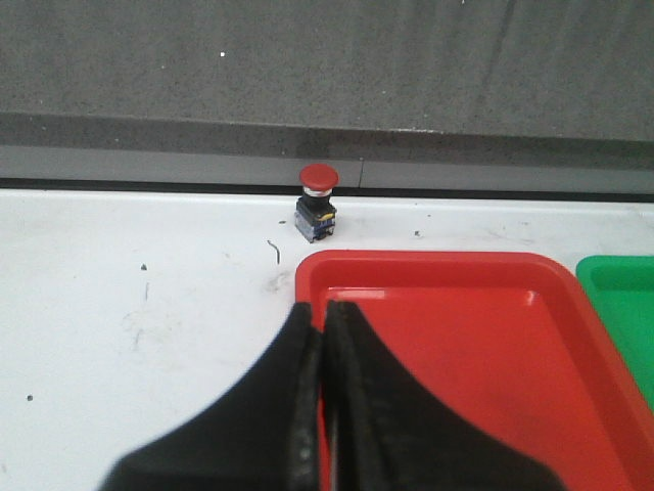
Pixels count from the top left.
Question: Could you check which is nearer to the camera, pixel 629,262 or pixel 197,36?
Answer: Pixel 629,262

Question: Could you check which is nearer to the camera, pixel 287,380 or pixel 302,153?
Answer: Pixel 287,380

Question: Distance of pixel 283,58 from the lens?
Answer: 0.614 m

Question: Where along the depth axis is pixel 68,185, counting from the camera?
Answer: 0.558 m

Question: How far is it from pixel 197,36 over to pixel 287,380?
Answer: 0.638 m

